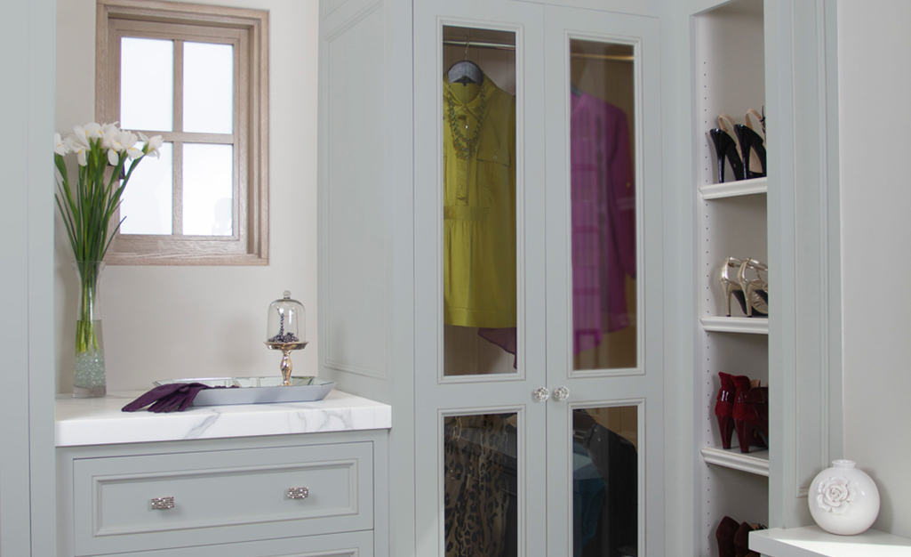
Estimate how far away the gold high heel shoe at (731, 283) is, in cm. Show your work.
Opposite edges: (731, 256), (730, 316)
True size across the view: about 16.6 cm
Size in pixels = sqrt((731 - 730)^2 + (316 - 256)^2) = 60 px
Focal length: about 750 px
Depth = focal length * true size / size in pixels = 750 * 16.6 / 60 = 207.5 cm
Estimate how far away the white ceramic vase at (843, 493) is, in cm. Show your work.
Opposite edges: (843, 459), (843, 535)
True size across the view: about 17.8 cm
Size in pixels = 535 - 459 = 76 px
Depth = focal length * true size / size in pixels = 750 * 17.8 / 76 = 175.7 cm
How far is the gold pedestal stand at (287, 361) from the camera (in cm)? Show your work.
Opposite edges: (286, 342), (286, 386)
True size across the view: about 12.3 cm
Size in pixels = 386 - 342 = 44 px
Depth = focal length * true size / size in pixels = 750 * 12.3 / 44 = 209.7 cm
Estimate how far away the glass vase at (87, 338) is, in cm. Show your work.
Opposite edges: (89, 261), (89, 397)
True size across the view: about 38.3 cm
Size in pixels = 397 - 261 = 136 px
Depth = focal length * true size / size in pixels = 750 * 38.3 / 136 = 211.2 cm
